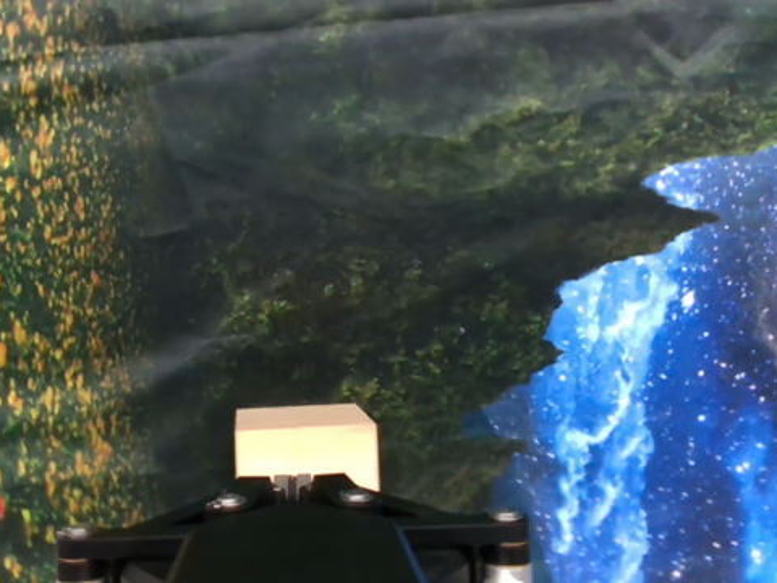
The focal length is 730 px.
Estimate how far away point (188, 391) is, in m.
0.360
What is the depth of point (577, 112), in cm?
37.3
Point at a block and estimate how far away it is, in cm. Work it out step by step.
Position in the image: (314, 439)
Edges: (235, 446), (377, 446)
Apparent span = 377 - 235 = 142 px
True span ≈ 6.0 cm
Depth = focal length * true span / apparent span = 730 * 6.0 / 142 = 30.8 cm
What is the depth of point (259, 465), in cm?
30.3
